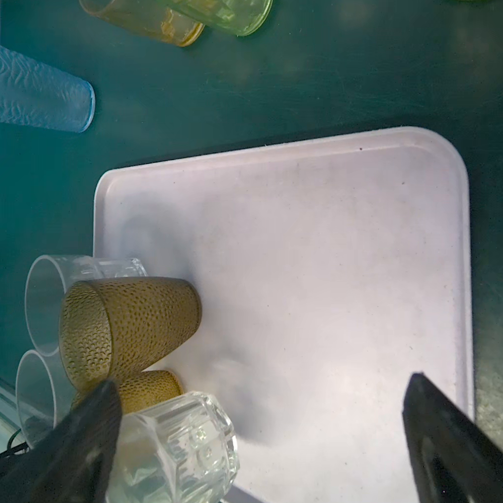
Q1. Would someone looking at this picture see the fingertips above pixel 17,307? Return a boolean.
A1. False

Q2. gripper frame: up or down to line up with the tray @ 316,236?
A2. Down

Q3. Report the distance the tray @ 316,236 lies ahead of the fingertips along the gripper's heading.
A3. ~0.147 m

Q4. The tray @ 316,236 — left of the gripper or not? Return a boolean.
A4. False

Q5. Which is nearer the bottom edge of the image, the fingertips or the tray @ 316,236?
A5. The fingertips

